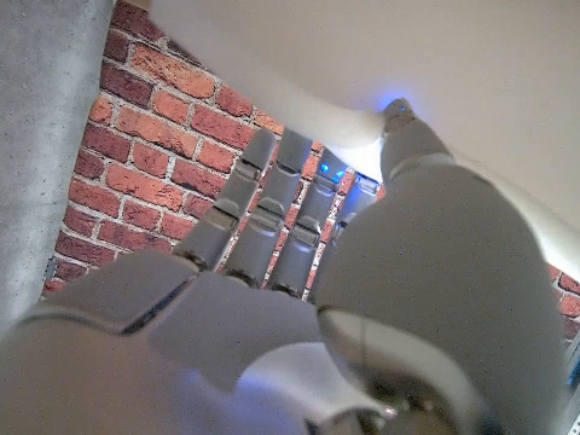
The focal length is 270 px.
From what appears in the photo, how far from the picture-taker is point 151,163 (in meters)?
0.70

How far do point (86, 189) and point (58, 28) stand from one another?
0.33 metres

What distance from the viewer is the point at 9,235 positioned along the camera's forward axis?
0.68 meters

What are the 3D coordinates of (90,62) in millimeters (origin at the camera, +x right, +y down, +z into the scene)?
(-512, -368, 734)

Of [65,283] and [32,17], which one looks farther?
[65,283]

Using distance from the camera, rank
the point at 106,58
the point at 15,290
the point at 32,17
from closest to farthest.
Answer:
the point at 32,17 < the point at 106,58 < the point at 15,290

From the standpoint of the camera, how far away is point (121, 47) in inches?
26.08

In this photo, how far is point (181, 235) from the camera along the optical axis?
743 mm

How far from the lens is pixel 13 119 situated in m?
0.61

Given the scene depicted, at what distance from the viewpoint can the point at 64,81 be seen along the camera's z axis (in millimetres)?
694

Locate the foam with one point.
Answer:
[492,110]

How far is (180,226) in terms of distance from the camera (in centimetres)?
73.8

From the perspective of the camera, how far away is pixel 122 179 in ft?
2.33

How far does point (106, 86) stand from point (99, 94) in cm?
2.6

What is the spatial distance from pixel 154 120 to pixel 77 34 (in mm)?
255

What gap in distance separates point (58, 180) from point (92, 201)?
141mm

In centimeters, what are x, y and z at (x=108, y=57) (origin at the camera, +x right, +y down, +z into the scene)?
(-42.1, -34.4, 66.2)

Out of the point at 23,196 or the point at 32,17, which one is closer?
the point at 32,17
